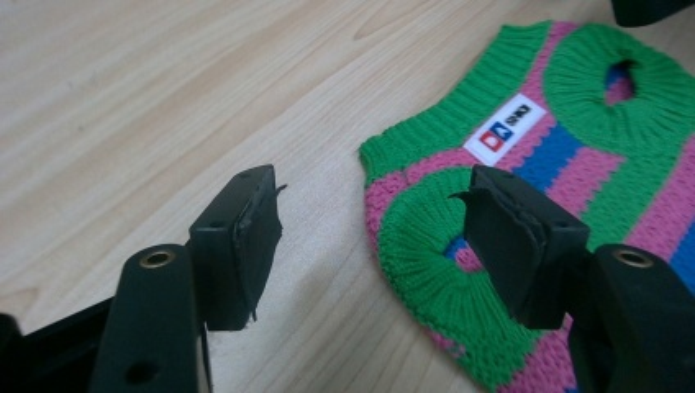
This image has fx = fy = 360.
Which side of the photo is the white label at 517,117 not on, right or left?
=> left
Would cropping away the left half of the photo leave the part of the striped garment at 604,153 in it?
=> yes
